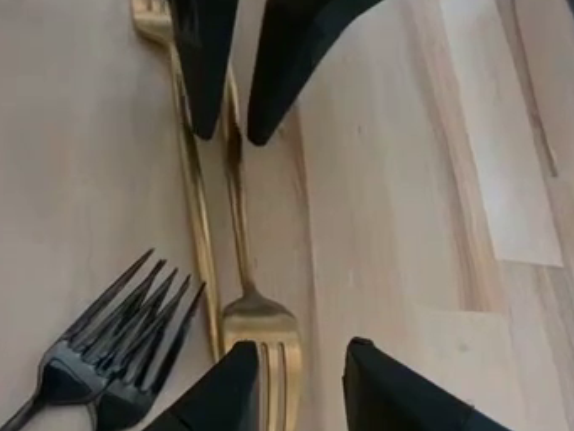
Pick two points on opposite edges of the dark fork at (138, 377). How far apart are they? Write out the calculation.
Physical size ≈ 1.5 cm
Edges: (120, 366), (160, 392)
Size in the image = √((160 − 120)² + (392 − 366)²) = 48 px
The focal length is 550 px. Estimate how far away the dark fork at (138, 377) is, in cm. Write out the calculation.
Depth = focal length × physical size / size in the image = 550 × 1.5 / 48 = 17.2 cm
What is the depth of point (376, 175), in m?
0.246
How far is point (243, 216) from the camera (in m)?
0.217
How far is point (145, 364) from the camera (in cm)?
18.1
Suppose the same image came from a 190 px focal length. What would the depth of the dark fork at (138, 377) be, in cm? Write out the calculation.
Depth = focal length × physical size / size in the image = 190 × 1.5 / 48 = 5.9 cm
